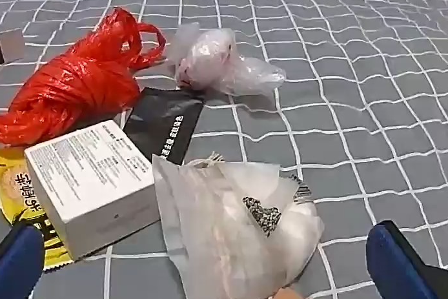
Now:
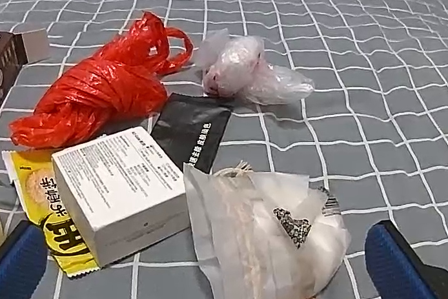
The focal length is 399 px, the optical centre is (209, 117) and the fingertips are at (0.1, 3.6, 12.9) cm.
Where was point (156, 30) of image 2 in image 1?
[128, 26]
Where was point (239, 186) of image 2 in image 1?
[209, 177]
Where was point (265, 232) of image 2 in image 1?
[235, 222]
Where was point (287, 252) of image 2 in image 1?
[258, 241]
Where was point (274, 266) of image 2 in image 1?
[245, 255]
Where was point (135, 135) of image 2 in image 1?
[105, 128]
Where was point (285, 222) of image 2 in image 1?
[254, 211]
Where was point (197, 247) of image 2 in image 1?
[166, 237]
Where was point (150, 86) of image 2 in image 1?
[121, 81]
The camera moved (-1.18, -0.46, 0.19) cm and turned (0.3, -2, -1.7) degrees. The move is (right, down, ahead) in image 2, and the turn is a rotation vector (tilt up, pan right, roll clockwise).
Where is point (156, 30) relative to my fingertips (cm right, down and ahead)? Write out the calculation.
Match in image 1: (128, 26)
Lens distortion: too large to triangulate
Depth by eye ≈ 34.8 cm
Right of the camera = (x - centre x) · depth / focal length = (156 - 209) · 34.8 / 399 = -4.6 cm
Down from the camera = (y - centre y) · depth / focal length = (30 - 117) · 34.8 / 399 = -7.6 cm
From the fingertips = (right, down, depth) - fingertips = (-4.6, -7.6, 34.8) - (0.1, 3.6, 12.9) = (-4.7, -11.2, 21.9) cm
Between the fingers? no
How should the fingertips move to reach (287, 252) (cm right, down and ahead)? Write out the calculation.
Match in image 1: (258, 241)
Lens distortion: too large to triangulate
Depth by eye ≈ 21.8 cm
Right of the camera ≈ 4.5 cm
Down from the camera ≈ 7.8 cm
From the fingertips = (right, down, depth) - fingertips = (4.5, 7.8, 21.8) - (0.1, 3.6, 12.9) = (4.4, 4.2, 8.9) cm
Between the fingers? no
